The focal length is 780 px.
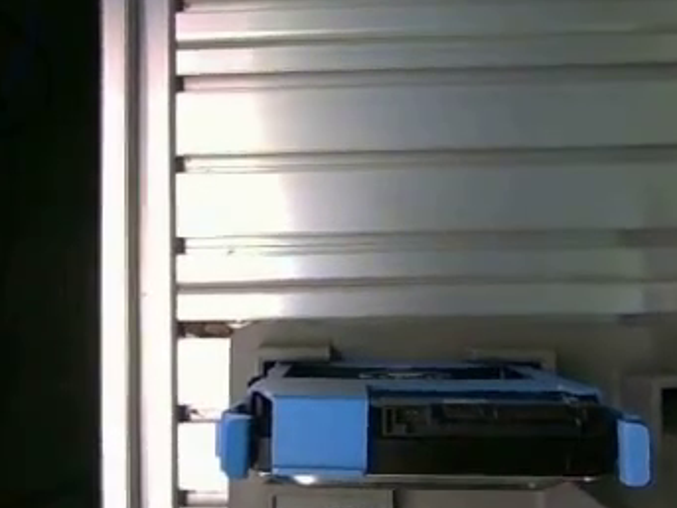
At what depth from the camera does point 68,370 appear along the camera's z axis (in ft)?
3.946

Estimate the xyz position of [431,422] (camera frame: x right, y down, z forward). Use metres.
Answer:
(0.025, 0.046, 0.216)

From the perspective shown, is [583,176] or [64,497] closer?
[583,176]

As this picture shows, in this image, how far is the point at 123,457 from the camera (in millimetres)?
368

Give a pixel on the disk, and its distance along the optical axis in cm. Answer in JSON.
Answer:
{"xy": [441, 437], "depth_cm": 21.5}

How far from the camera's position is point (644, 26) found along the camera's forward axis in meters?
0.381

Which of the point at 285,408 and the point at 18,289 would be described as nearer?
the point at 285,408

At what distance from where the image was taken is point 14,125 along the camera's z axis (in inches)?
48.42

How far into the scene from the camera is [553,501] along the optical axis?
0.358 metres

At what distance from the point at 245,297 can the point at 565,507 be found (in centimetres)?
17.5

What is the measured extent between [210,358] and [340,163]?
0.113m

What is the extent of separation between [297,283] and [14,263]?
973mm

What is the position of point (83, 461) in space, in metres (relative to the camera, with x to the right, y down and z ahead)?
(-0.394, 0.321, 1.194)

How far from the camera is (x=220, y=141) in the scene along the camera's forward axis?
0.378 meters

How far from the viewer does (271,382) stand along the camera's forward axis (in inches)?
9.88

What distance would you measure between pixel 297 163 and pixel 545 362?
0.147 m

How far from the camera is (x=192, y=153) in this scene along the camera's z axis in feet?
1.239
